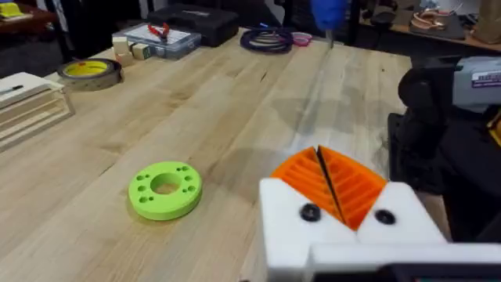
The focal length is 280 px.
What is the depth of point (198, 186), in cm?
35.8
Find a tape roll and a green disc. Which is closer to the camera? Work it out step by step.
Tape roll: at (91, 74), depth ≈ 59.9 cm
Green disc: at (160, 207), depth ≈ 32.9 cm
Comparison: 32.9 < 59.9
Answer: green disc
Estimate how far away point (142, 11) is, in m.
2.522
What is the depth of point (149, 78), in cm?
62.8
